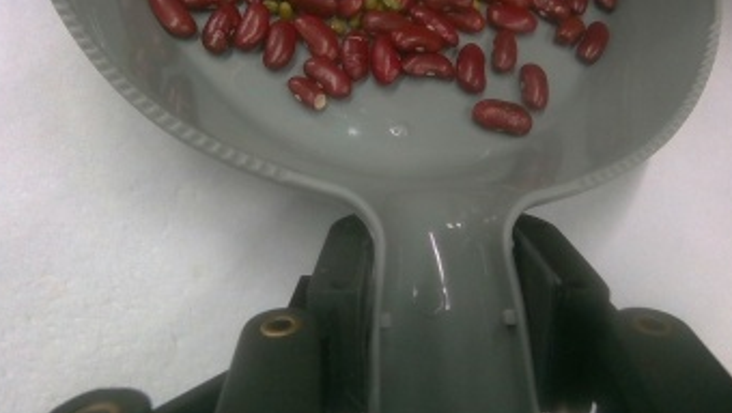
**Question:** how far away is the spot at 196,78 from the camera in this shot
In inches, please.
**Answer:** 4.4 inches.

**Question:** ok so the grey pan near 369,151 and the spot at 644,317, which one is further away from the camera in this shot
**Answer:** The grey pan near 369,151.

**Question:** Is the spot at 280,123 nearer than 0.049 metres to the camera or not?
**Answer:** No.

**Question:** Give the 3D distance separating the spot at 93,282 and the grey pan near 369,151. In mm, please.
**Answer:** 71 millimetres.

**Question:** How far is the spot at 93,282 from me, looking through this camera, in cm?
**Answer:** 11.1 centimetres.

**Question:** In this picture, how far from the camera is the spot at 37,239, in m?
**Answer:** 0.113 metres.

